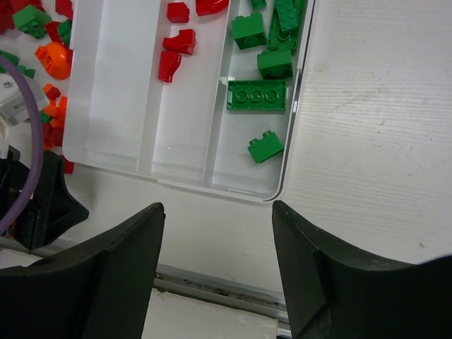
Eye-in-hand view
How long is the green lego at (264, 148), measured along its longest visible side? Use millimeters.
31

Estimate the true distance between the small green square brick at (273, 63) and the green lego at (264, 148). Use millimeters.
81

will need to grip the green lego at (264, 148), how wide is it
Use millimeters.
20

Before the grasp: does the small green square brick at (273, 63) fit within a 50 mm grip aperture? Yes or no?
Yes

